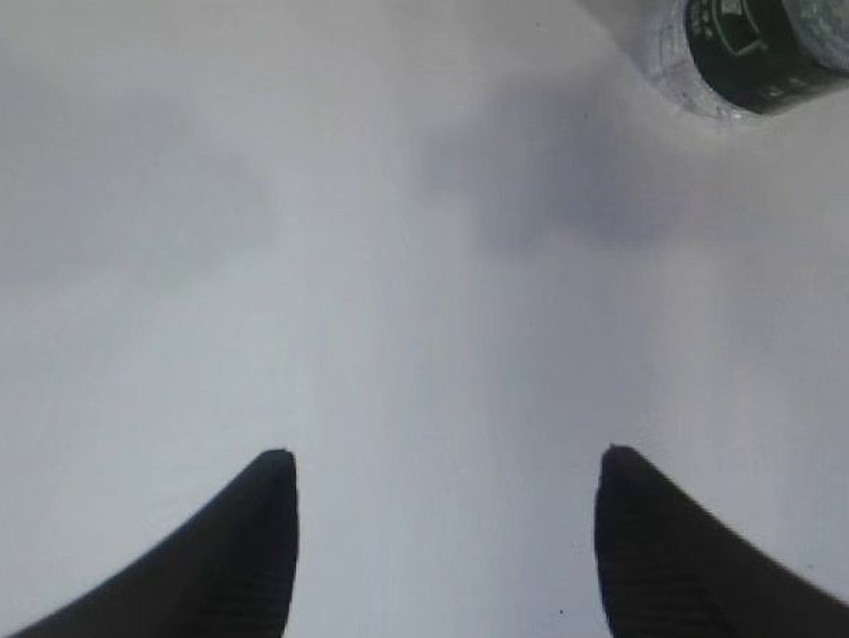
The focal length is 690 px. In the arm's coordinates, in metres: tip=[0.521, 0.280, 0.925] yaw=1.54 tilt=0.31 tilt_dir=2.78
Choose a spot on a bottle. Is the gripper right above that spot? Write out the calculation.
Bottle: at (762, 57)
Spot straight below the gripper: (402, 366)
Gap right in the image ≈ 0.104 m
Gap up in the image ≈ 0.102 m
Image right, in the arm's axes = (cos(yaw), sin(yaw)) = (cos(1.54), sin(1.54)) = (0.031, 1.000)
Image up, in the arm's axes = (-sin(yaw), cos(yaw)) = (-1.000, 0.031)
Move = gap right · image right + gap up · image up = 0.104 · (0.031, 1.000) + 0.102 · (-1.000, 0.031) = (-0.099, 0.107) m
New position = tip + move = (0.521, 0.280) + (-0.099, 0.107) = (0.422, 0.387) m
Distance to move = √((-0.099)² + 0.107²) = 0.146 m
Lined up (within 0.02 m)? 0.146 ≥ 0.02, so no
